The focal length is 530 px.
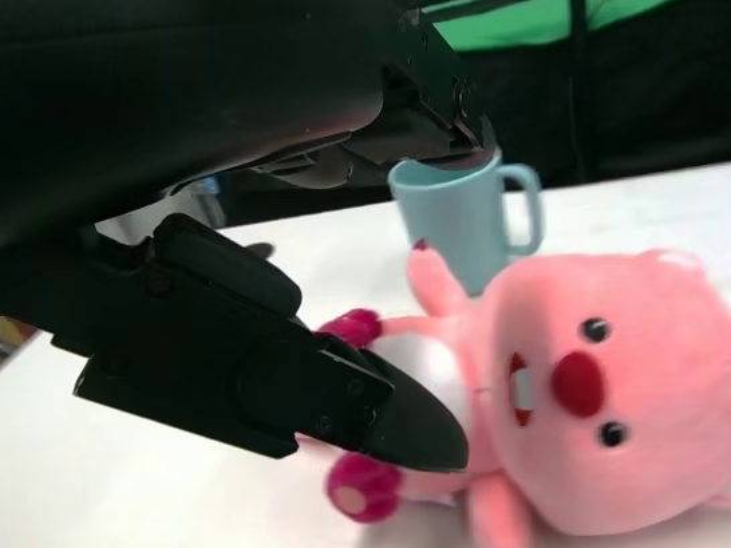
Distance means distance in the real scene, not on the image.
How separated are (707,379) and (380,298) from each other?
0.270 meters

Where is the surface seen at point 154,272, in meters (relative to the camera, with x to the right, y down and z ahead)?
(-0.034, 0.000, 0.087)

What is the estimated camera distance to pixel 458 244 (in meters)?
0.359

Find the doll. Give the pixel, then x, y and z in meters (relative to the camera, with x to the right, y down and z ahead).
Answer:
[605,398], at (0.082, 0.042, 0.177)

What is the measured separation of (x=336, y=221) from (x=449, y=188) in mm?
244

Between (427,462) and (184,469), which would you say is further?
(184,469)

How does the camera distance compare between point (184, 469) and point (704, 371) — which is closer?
point (704, 371)

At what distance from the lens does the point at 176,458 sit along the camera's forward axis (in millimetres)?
335

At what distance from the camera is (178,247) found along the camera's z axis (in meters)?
0.092

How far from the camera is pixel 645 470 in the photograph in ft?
0.586

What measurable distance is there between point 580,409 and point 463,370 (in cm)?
4.7

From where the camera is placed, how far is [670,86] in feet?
2.422

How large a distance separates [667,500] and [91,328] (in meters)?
0.192

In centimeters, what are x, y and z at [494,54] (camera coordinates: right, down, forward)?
(20.1, -34.2, 80.4)

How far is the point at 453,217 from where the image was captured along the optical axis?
34.7cm

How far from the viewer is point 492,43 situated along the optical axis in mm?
799

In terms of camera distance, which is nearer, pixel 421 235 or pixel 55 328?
pixel 55 328

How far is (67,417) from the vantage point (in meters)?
0.403
